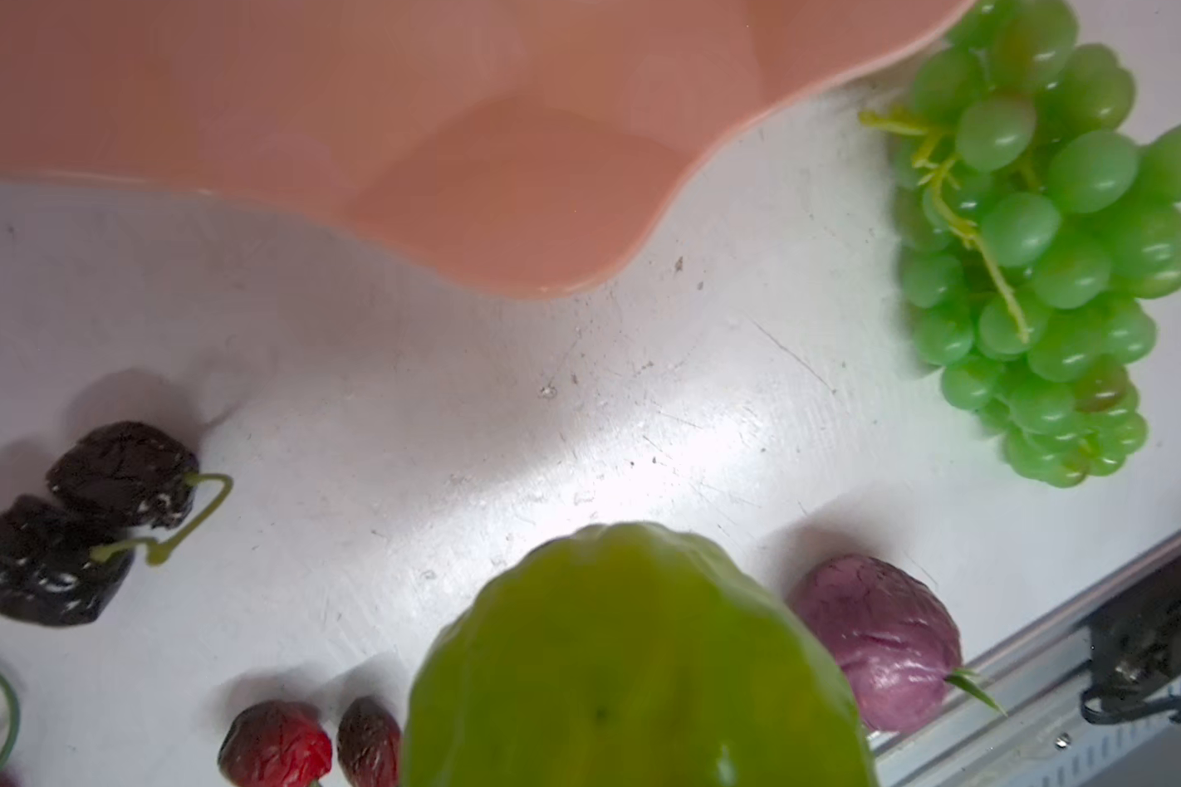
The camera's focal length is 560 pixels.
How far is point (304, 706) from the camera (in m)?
0.18
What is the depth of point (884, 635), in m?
0.19
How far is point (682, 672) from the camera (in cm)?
6.4
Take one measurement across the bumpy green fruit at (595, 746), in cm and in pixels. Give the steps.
Real size ~ 5.7 cm
Opposite edges: (404, 746), (868, 746)
Size in pixels = 868 - 404 = 464 px
